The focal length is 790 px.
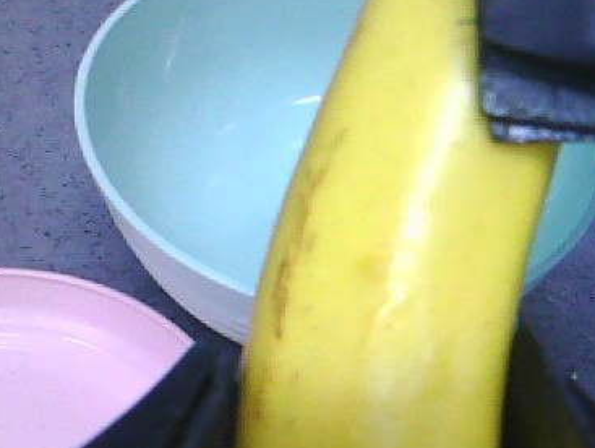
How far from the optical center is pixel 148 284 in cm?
35.5

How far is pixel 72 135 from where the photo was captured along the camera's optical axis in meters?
0.41

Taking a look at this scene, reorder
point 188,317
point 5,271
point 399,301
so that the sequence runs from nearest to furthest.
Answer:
point 399,301
point 5,271
point 188,317

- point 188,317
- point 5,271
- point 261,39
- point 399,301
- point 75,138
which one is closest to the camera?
point 399,301

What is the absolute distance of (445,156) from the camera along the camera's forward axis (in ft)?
0.34

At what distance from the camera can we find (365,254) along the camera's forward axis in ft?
0.34

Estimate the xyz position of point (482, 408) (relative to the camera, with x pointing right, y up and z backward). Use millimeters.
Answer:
(25, -25, -106)

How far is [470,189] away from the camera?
0.10 metres

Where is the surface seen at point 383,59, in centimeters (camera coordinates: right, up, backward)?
(1.2, 2.3, -11.3)

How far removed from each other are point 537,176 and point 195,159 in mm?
273

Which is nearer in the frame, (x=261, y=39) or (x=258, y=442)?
(x=258, y=442)

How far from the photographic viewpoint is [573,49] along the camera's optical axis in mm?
94

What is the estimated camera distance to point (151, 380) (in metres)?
0.31

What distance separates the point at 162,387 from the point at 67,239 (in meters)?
0.28

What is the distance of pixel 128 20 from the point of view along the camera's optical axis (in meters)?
0.32

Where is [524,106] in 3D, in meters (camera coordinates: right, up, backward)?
(0.030, 0.015, -0.102)

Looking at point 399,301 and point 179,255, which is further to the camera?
point 179,255

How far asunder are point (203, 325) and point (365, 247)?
24.5cm

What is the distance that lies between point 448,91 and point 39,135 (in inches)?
13.25

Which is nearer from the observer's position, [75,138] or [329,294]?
[329,294]

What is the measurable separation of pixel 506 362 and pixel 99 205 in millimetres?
298

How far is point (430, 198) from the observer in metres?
0.10

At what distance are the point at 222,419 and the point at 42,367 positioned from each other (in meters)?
0.23
